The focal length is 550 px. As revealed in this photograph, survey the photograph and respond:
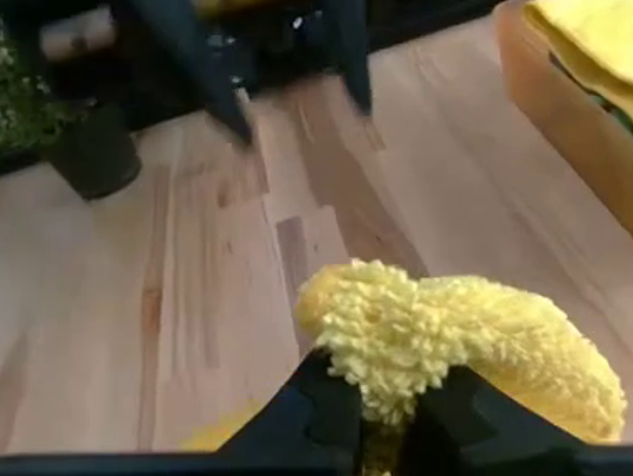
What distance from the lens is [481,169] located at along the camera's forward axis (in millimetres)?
380

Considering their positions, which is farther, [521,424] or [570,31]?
[570,31]

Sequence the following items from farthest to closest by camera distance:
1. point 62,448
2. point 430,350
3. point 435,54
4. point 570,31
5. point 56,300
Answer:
point 435,54, point 56,300, point 570,31, point 62,448, point 430,350

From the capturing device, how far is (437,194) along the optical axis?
373 millimetres

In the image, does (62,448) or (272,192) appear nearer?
(62,448)

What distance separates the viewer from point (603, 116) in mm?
304

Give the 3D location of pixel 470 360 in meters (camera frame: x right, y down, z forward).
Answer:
(0.025, 0.020, 0.088)

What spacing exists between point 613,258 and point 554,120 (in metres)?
0.12

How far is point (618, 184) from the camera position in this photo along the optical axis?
30.6 cm

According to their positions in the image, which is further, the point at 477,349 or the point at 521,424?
the point at 477,349

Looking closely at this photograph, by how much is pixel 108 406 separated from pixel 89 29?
20.9 centimetres

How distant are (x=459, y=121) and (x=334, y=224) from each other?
138mm

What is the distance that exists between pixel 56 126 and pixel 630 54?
14.90 inches

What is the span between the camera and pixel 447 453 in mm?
61

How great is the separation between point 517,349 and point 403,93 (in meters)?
0.42

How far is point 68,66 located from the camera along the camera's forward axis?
8.26 inches

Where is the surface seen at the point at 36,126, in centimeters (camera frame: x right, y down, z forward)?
(-19.5, -7.7, 38.2)

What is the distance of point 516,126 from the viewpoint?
1.329 ft

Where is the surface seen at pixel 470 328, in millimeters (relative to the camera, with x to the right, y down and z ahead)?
(25, 15, 88)

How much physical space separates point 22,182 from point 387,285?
53.9 cm

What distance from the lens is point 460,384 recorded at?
0.07 metres

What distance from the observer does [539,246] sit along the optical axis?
0.32 m

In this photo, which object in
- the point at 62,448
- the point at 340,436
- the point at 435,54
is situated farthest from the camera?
the point at 435,54
